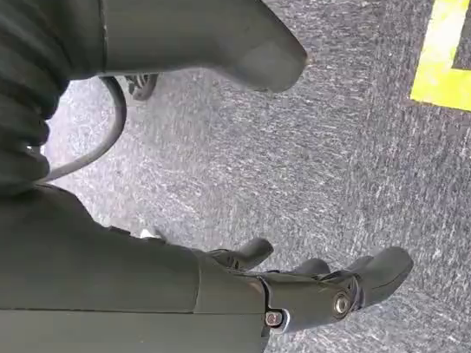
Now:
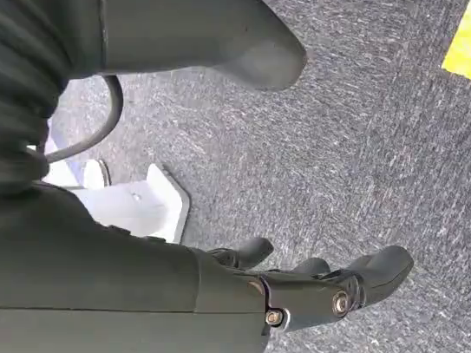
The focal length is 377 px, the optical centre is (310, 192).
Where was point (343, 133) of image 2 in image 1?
[328, 172]
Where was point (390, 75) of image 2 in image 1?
[364, 111]
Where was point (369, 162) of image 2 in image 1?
[356, 197]
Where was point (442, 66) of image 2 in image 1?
[411, 97]
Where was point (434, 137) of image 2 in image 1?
[414, 163]
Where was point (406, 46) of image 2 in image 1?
[374, 84]
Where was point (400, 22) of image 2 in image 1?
[366, 64]
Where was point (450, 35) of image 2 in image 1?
[413, 69]
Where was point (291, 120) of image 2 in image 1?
[276, 168]
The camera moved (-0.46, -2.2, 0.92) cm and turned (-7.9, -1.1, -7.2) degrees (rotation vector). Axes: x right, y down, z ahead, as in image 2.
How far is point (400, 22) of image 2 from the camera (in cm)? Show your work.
Match in image 1: (366, 64)
Lens distortion: small
Corrected for the turn = (366, 64) rotated by (7.9, 1.1, 7.2) degrees = (397, 12)
Parallax in y = 12 - 22 = -10 px
Pixels from centre = 12 - 192 = -180 px
Depth = (focal length * move down - pixels from centre * move ahead) / parallax = (377 * (-2.2) - (-180) * 0.92) / (-10) = (-829.4 - (-165.6)) / (-10) = -663.8 / (-10) = 66.4 cm
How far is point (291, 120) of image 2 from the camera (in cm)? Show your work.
Match in image 1: (276, 168)
Lens distortion: small
Corrected for the turn = (276, 168) rotated by (7.9, 1.1, 7.2) degrees = (289, 111)
Parallax in y = 111 - 120 = -9 px, too small to triangulate
Depth: about 84.4 cm
